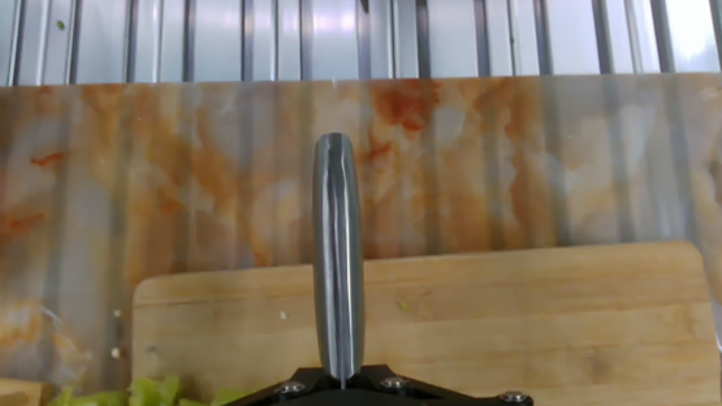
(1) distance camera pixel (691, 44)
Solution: Approximately 16.0 in
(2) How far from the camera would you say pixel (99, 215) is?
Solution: Approximately 15.0 in
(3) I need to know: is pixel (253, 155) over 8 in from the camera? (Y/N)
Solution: Y
